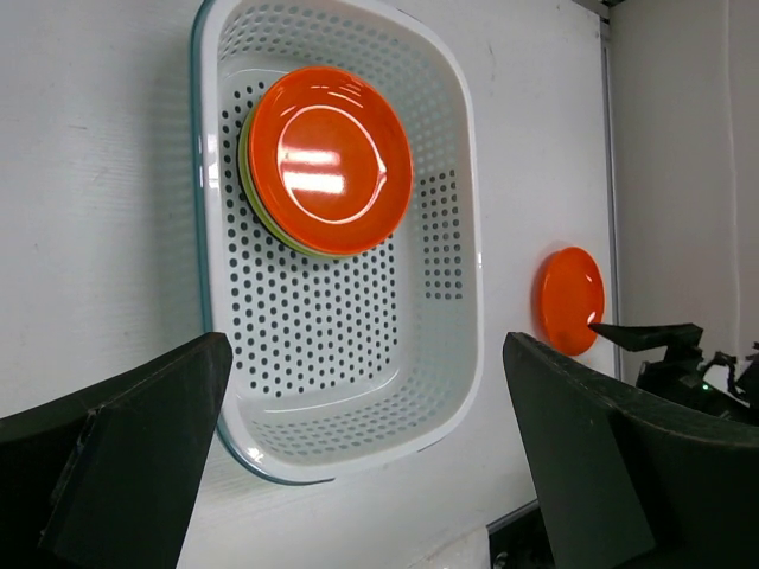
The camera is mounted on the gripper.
to reach the bin at (457, 391) do the jaws go right?
Yes.
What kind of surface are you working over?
A flat white tabletop.
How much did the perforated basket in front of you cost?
I can't tell its price from a photo.
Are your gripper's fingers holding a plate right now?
No, they're empty.
